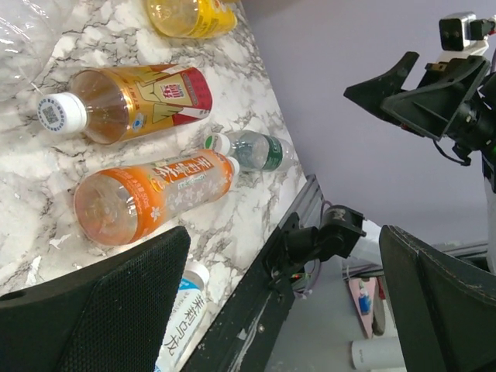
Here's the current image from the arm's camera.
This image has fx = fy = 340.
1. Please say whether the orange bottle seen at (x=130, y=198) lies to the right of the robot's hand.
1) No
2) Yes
1)
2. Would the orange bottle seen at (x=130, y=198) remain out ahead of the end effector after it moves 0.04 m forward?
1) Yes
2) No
1)
